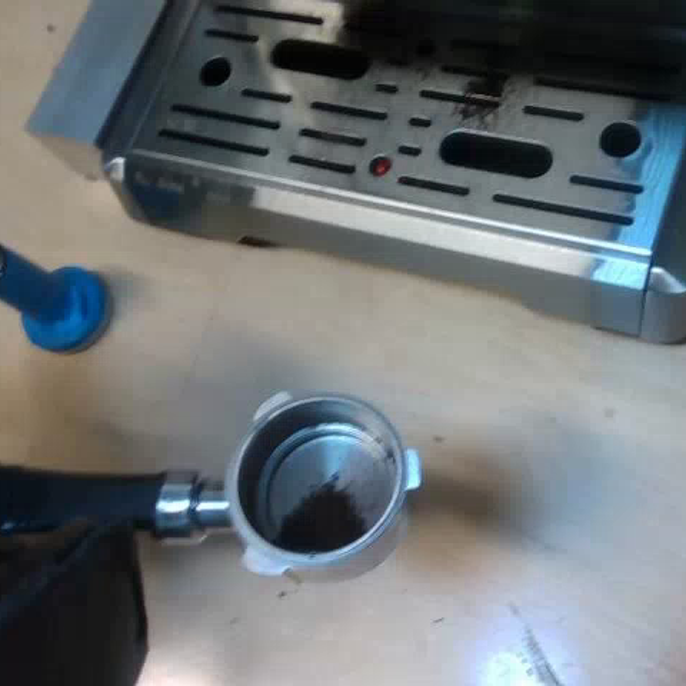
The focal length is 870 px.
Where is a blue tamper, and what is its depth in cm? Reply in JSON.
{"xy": [60, 307], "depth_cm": 48.2}
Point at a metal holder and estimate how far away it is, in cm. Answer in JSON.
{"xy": [322, 486], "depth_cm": 31.5}
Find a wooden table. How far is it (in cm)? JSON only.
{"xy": [683, 472], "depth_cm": 40.5}
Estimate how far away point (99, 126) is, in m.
0.484
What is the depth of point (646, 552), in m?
0.397
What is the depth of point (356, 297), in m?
0.472
